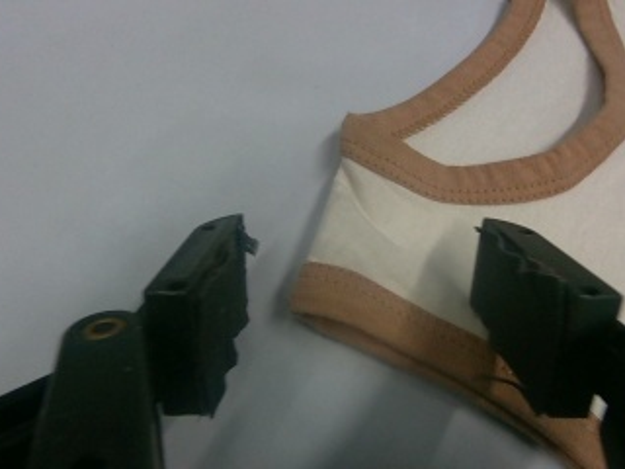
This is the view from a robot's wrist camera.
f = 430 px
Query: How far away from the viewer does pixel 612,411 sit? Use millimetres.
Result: 62
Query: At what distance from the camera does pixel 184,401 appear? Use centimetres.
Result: 6.8
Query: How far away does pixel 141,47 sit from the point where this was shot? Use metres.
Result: 0.142
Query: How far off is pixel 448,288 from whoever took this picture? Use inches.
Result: 4.2
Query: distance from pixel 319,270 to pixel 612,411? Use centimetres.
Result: 6.2
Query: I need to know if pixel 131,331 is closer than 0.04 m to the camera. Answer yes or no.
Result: No
